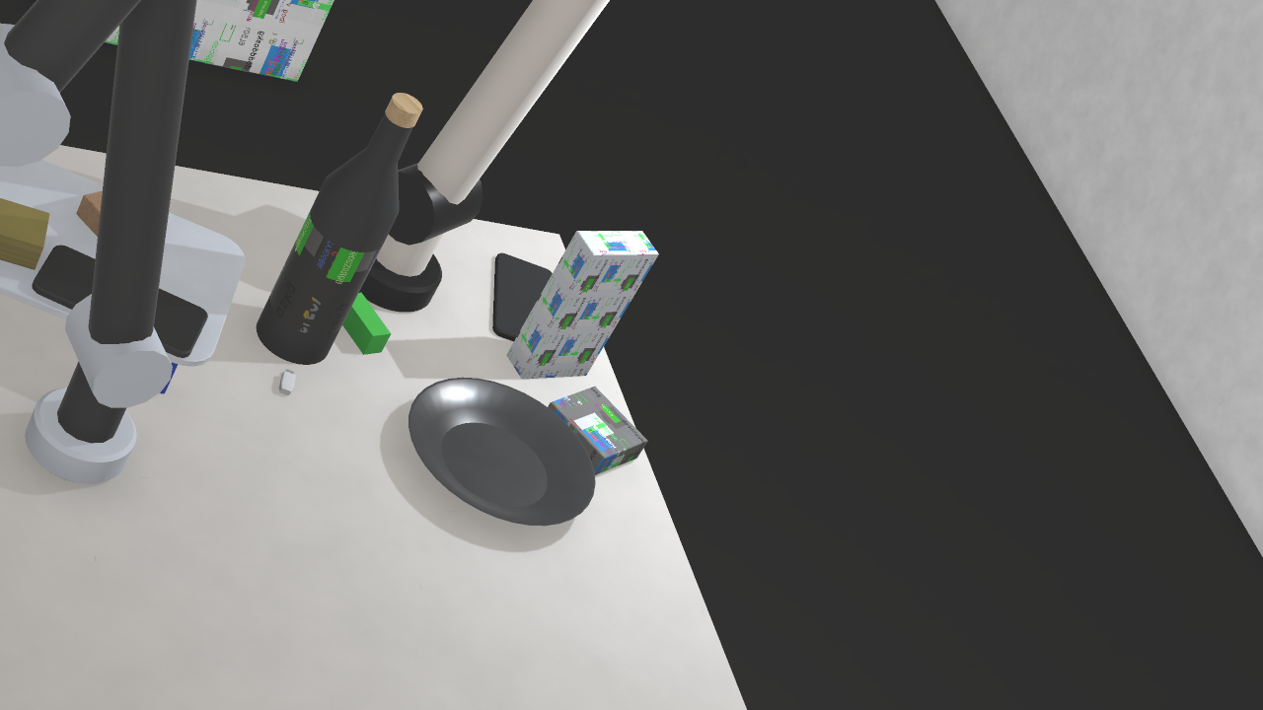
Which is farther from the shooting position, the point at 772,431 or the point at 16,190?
the point at 772,431

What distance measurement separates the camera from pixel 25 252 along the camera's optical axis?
2.05m

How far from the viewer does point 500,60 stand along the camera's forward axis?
2193 mm

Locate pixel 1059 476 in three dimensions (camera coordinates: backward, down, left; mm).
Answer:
(-4405, 235, -826)

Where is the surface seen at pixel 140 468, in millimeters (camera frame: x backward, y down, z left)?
(-2027, 101, 436)

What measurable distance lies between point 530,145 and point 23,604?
266.5 cm

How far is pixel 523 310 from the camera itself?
8.037 feet

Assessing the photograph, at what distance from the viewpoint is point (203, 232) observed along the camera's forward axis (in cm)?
221.4

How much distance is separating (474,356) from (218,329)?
0.33 metres

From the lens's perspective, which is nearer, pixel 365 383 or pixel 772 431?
pixel 365 383

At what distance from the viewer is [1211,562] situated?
14.509ft

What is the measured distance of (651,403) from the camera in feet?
13.07

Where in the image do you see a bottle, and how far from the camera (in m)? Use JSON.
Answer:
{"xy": [337, 244], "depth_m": 2.140}

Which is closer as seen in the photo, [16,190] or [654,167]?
[16,190]

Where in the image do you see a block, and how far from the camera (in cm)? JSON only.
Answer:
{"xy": [366, 326], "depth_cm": 227.7}

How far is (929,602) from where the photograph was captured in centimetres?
392.2

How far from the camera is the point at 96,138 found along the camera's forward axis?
3.83m

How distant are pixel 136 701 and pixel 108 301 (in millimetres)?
326

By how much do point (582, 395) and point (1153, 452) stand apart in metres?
2.54
